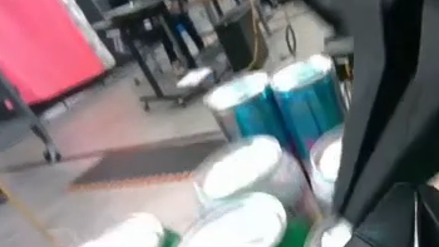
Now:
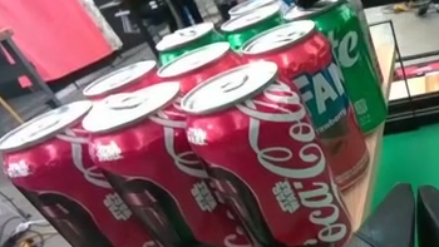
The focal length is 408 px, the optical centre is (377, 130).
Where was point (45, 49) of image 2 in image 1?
[33, 68]
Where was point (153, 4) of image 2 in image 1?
[147, 23]
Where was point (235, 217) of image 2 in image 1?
out of view
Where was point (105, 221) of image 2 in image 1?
out of view
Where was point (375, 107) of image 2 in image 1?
out of view
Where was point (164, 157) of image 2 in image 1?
out of view
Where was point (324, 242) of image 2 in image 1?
out of view
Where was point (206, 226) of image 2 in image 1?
out of view
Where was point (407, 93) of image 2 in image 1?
out of view
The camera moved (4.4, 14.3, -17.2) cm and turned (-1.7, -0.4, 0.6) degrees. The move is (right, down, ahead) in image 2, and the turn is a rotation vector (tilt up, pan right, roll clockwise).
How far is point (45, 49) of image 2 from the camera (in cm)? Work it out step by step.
Same point in image 1: (33, 68)
Lens distortion: too large to triangulate
Depth ≈ 412.4 cm
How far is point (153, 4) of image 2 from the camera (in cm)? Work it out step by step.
Same point in image 1: (147, 23)
Lens distortion: small
Without the rotation = (147, 23) rotated by (1.7, 0.4, -0.6) degrees = (148, 13)
Disparity in y = 13 - 4 = 9 px, too small to triangulate
Depth ≈ 346.2 cm
